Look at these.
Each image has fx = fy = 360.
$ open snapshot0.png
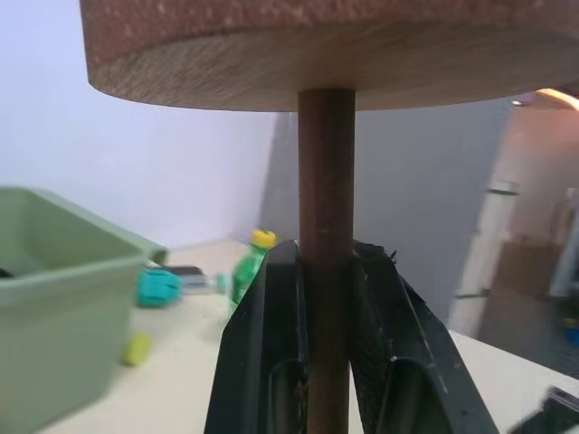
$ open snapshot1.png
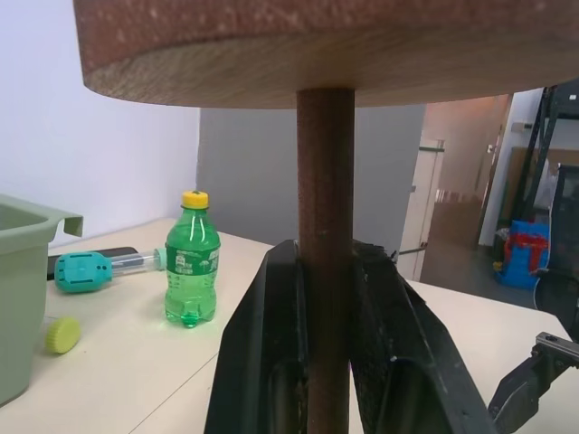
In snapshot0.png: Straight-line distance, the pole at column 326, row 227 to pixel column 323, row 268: 0.4 in.
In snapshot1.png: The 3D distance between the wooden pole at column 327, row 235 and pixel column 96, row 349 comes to 15.1 in.
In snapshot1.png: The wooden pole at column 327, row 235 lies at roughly 3.0 in from the camera.
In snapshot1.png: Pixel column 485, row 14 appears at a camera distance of 1.7 in.
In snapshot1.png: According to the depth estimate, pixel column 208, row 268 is 16.7 in from the camera.
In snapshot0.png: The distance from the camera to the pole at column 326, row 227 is 3.1 in.
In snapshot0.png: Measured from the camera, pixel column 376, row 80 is 2.7 in away.
